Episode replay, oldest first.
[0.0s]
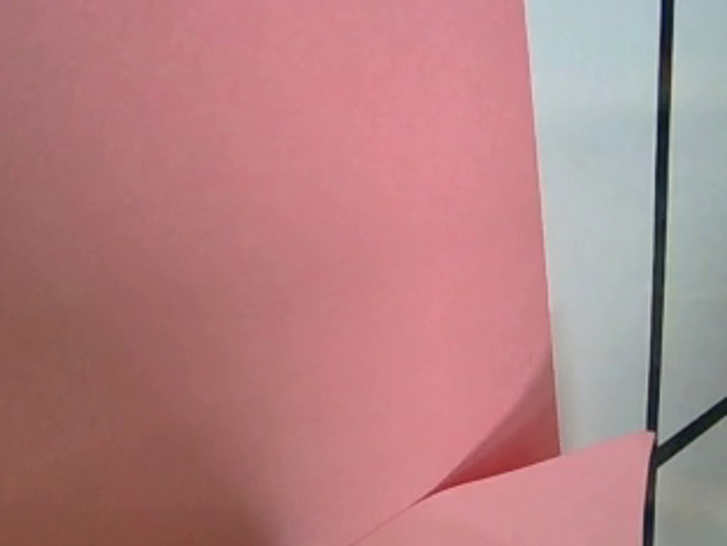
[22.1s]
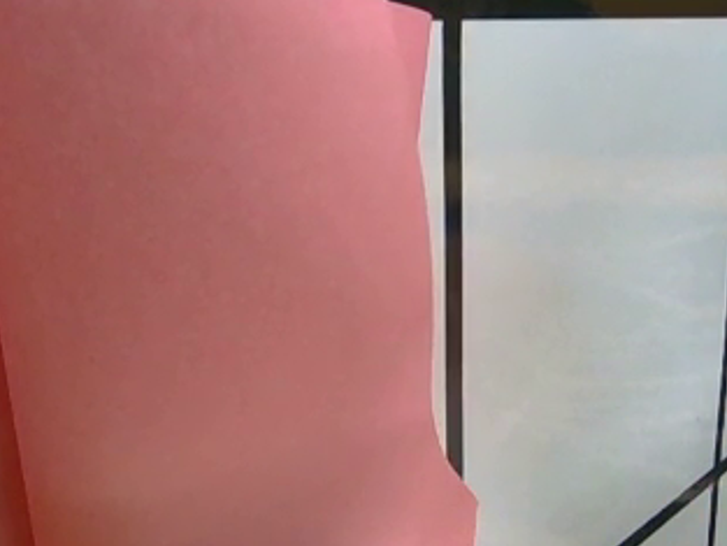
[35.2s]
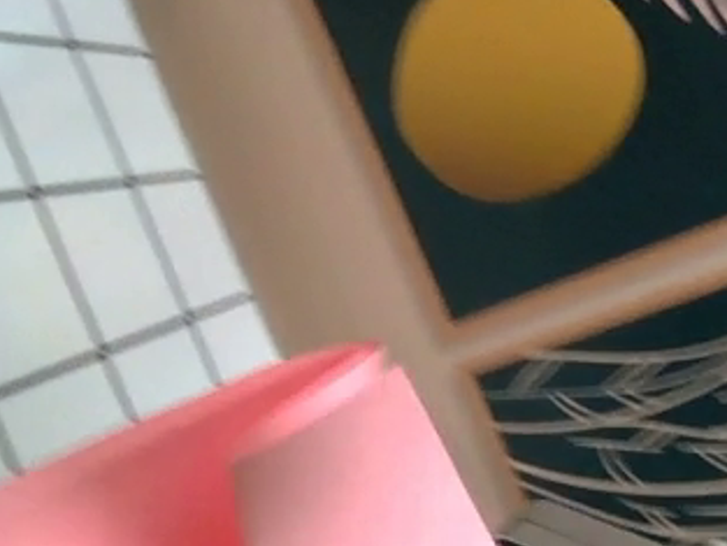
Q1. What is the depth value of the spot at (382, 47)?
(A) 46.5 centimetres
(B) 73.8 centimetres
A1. B

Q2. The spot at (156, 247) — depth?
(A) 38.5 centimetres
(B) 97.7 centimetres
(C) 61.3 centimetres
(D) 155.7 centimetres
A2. C

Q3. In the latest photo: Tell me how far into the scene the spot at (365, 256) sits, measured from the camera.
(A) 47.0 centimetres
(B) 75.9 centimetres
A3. B

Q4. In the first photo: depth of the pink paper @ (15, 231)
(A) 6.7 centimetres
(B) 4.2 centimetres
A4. A

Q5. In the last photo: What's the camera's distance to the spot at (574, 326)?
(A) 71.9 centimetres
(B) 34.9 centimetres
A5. A

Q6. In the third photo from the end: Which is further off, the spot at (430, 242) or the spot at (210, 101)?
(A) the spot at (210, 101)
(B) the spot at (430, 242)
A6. B

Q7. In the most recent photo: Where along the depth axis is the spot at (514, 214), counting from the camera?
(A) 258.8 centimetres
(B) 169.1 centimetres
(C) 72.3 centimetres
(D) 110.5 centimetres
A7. C

